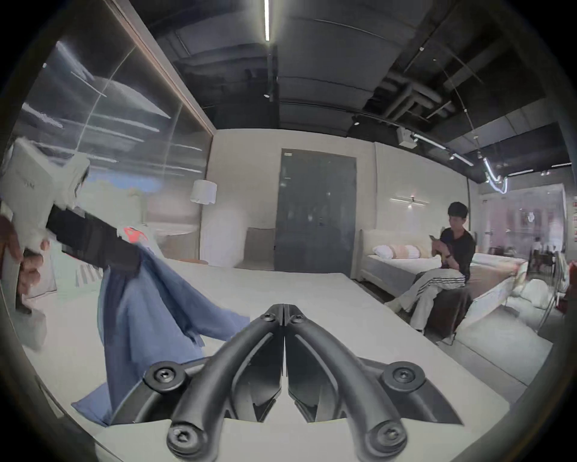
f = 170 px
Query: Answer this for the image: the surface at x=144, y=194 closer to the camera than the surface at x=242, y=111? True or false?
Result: true
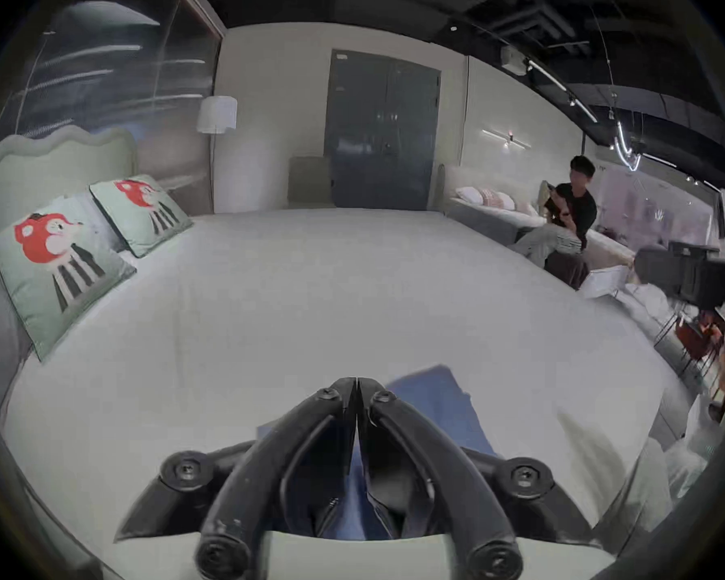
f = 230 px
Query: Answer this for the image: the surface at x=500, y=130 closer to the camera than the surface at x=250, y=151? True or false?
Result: false
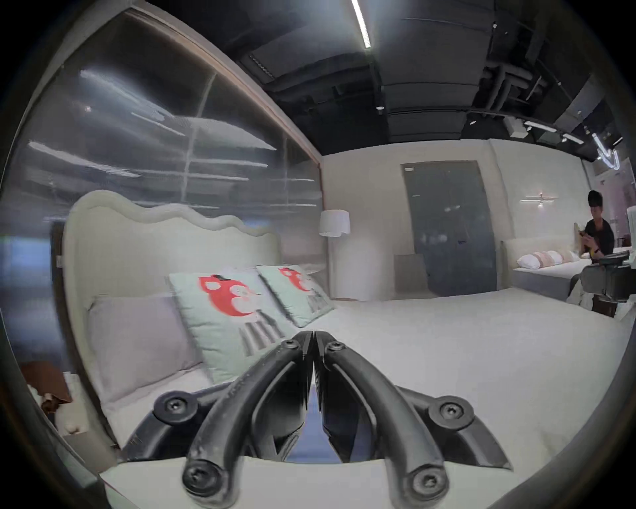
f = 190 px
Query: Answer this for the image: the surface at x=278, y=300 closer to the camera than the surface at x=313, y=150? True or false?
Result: true
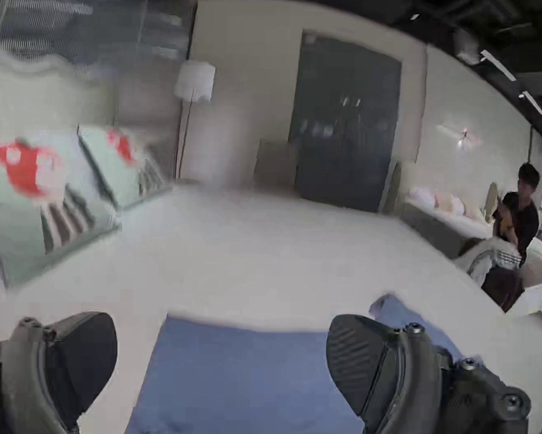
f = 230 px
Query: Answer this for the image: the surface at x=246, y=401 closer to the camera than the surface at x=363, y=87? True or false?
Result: true
